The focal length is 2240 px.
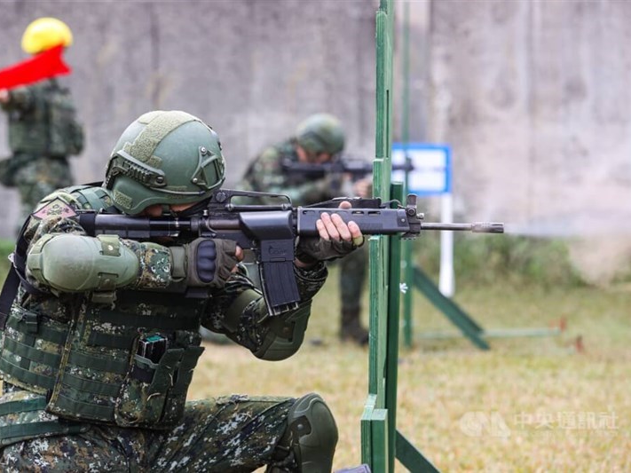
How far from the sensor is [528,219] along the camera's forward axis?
978 inches

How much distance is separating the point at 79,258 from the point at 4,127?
19.2 meters

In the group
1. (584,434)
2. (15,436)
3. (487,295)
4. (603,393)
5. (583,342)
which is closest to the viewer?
(15,436)

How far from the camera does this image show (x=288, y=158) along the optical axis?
18.7 m

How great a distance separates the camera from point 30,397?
24.9 ft

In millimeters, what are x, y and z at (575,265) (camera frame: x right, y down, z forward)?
(2865, 323, 24715)

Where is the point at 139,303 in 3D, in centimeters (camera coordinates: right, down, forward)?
(-61, 23, 777)

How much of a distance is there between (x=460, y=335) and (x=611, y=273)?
18.3 ft

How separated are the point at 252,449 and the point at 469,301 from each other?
50.0 feet

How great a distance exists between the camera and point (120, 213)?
25.5 feet

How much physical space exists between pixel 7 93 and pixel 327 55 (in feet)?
22.9

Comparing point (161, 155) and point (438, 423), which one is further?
point (438, 423)

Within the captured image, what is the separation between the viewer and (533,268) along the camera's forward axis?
24870 mm

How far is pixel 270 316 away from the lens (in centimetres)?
797

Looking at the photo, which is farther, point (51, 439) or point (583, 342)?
point (583, 342)

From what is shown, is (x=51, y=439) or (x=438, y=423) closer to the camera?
(x=51, y=439)

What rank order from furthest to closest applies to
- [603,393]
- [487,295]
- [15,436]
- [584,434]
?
[487,295]
[603,393]
[584,434]
[15,436]

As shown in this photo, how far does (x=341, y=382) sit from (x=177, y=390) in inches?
270

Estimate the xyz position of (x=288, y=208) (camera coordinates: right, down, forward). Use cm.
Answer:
(-9, -9, 765)

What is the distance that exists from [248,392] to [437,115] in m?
11.8

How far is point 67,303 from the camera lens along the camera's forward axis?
769 cm

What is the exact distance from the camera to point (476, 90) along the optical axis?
25258 mm

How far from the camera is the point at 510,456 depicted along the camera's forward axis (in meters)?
11.2
